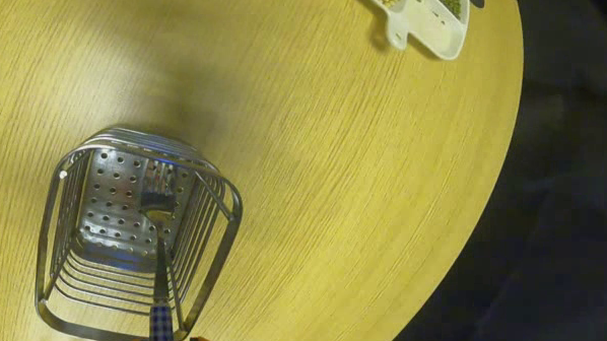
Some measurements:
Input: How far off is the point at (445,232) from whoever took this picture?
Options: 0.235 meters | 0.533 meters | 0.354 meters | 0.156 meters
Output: 0.354 meters
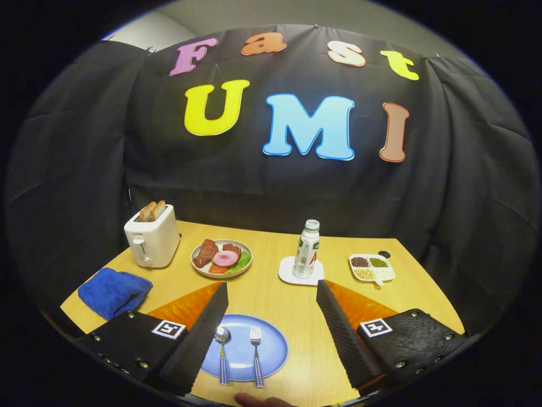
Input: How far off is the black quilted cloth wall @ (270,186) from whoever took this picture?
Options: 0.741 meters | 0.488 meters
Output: 0.741 meters
